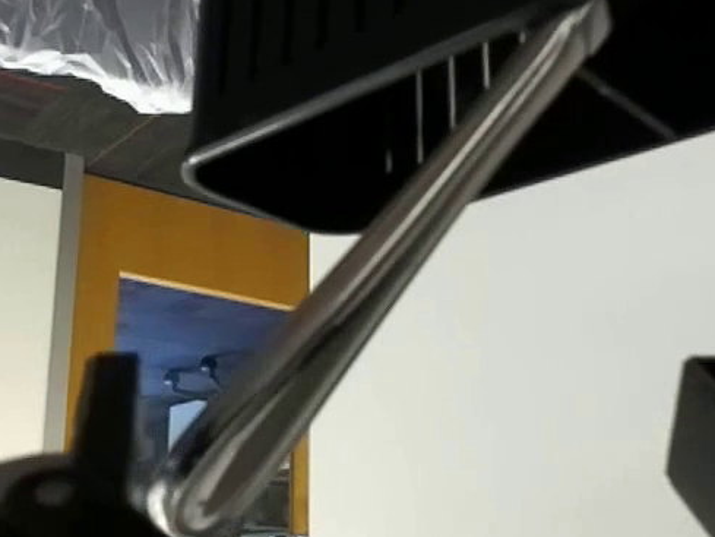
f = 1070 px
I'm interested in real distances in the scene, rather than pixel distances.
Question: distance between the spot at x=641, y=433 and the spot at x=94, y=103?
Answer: 198.6 cm.

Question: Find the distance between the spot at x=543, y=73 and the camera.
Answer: 18.7 cm.

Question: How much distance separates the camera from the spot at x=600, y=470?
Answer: 77.4 cm.

